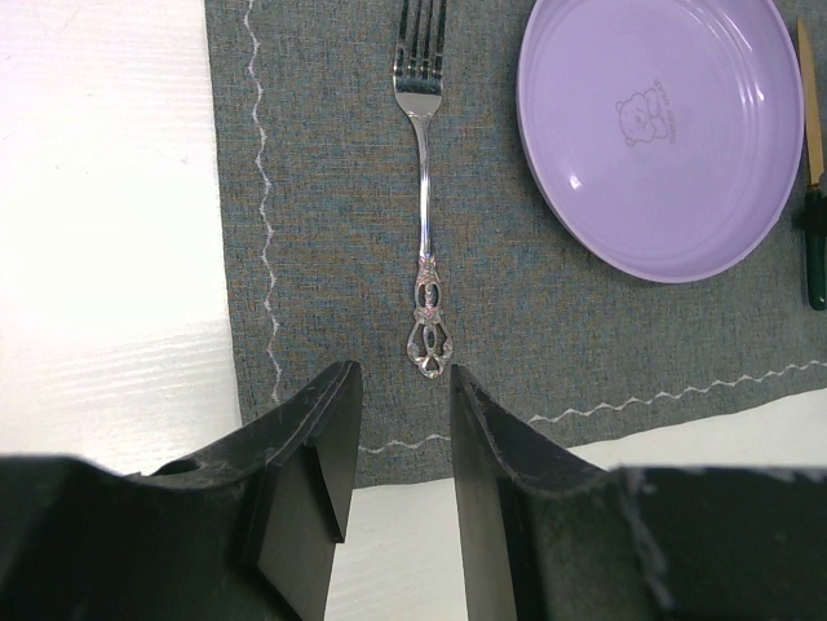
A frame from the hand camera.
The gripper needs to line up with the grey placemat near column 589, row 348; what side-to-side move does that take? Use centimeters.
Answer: right: 10.6
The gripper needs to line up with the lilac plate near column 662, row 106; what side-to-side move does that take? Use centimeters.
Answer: right: 15.1
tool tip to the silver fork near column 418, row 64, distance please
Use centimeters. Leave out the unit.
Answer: 18.6
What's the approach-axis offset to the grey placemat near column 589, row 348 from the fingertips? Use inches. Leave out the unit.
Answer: 3.7
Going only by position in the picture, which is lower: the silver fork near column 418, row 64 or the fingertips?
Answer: the fingertips
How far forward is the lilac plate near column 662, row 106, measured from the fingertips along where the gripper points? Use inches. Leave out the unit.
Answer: 8.4
